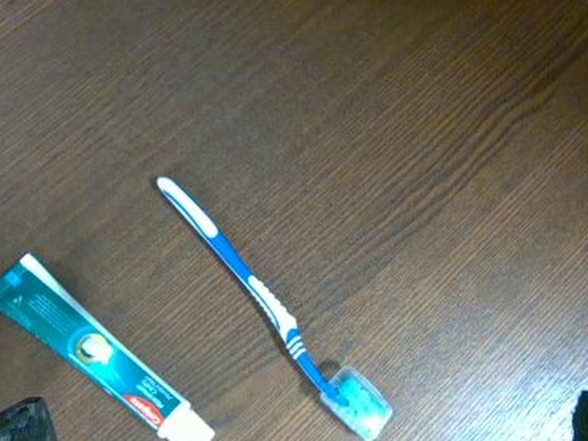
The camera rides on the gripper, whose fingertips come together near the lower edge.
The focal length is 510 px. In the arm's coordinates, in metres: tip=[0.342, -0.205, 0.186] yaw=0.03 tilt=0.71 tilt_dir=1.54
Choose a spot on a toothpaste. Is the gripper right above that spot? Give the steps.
Toothpaste: pixel (27, 294)
Going straight down, the gripper lands at: (279, 398)
Gap right in the image ≈ -0.137 m
Gap up in the image ≈ 0.052 m
Image right, in the arm's axes = (cos(yaw), sin(yaw)) = (cos(0.03), sin(0.03)) = (1.000, 0.030)
Image up, in the arm's axes = (-sin(yaw), cos(yaw)) = (-0.030, 1.000)
Move = gap right · image right + gap up · image up = -0.137 · (1.000, 0.030) + 0.052 · (-0.030, 1.000) = (-0.139, 0.048) m
Target = tip + move = (0.342, -0.205) + (-0.139, 0.048) = (0.203, -0.157) m
Length of the move = √((-0.139)² + 0.048²) = 0.147 m
Lined up (within 0.02 m)? 0.147 ≥ 0.02, so no
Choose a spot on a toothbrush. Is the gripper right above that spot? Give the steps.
Toothbrush: pixel (351, 395)
Going straight down, the gripper lands at: (279, 398)
Gap right in the image ≈ 0.038 m
Gap up in the image ≈ 0.002 m
Image right, in the arm's axes = (cos(yaw), sin(yaw)) = (cos(0.03), sin(0.03)) = (1.000, 0.030)
Image up, in the arm's axes = (-sin(yaw), cos(yaw)) = (-0.030, 1.000)
Move = gap right · image right + gap up · image up = 0.038 · (1.000, 0.030) + 0.002 · (-0.030, 1.000) = (0.038, 0.003) m
Target = tip + move = (0.342, -0.205) + (0.038, 0.003) = (0.380, -0.202) m
Length of the move = √(0.038² + 0.003²) = 0.038 m
Lined up (within 0.02 m)? 0.038 ≥ 0.02, so no
